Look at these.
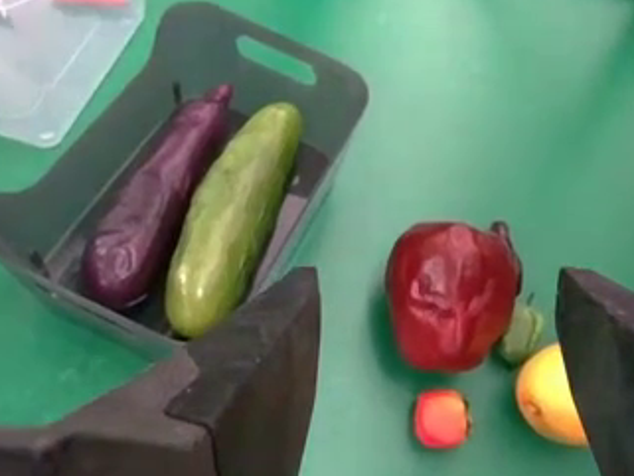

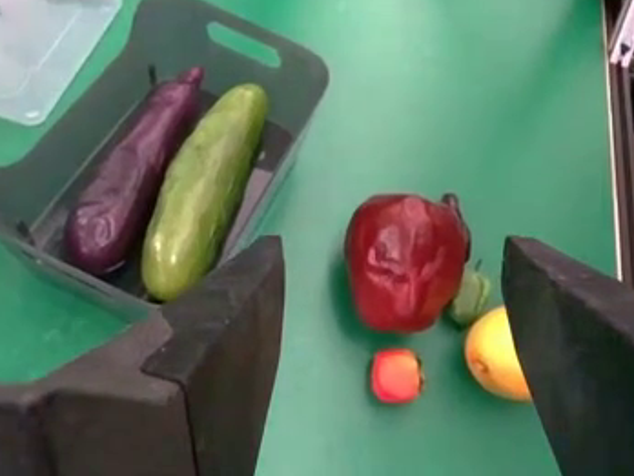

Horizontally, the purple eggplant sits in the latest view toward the left.
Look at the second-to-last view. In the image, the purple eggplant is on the left.
